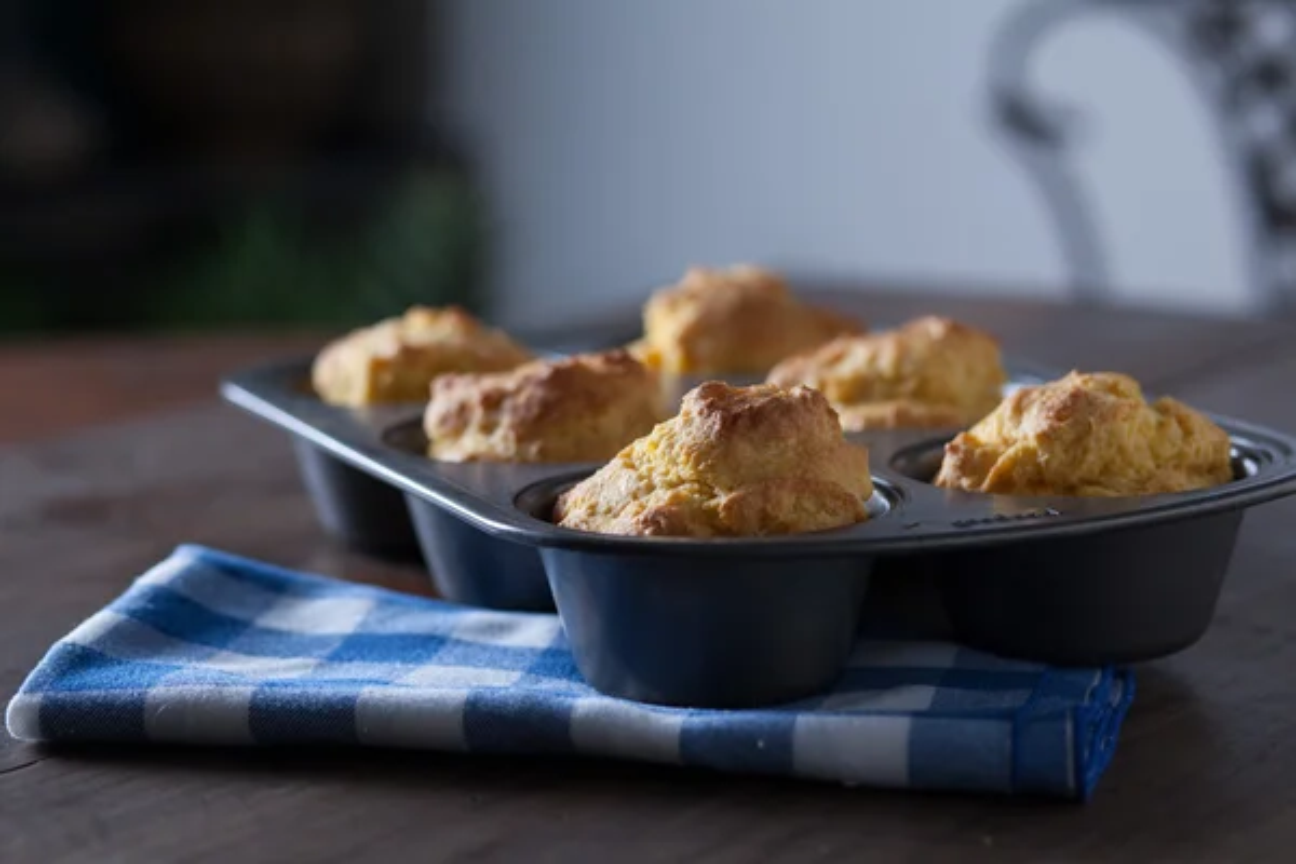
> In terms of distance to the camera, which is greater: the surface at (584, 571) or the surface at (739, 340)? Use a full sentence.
Ranking the surface at (584, 571) and the surface at (739, 340) by depth, the farther comes out as the surface at (739, 340).
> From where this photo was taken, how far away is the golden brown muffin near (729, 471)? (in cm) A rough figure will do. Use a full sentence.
The distance from the camera to the golden brown muffin near (729, 471) is 67 cm.
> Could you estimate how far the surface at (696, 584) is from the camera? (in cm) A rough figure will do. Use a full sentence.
The range from the camera to the surface at (696, 584) is 66 cm.
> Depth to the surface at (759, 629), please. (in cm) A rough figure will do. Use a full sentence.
The estimated depth of the surface at (759, 629) from the camera is 66 cm.
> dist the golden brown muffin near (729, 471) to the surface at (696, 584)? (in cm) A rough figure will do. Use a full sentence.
The distance from the golden brown muffin near (729, 471) to the surface at (696, 584) is 3 cm.
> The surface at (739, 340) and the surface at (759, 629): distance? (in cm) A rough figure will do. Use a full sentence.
Taking depth into account, the surface at (739, 340) and the surface at (759, 629) are 16 cm apart.
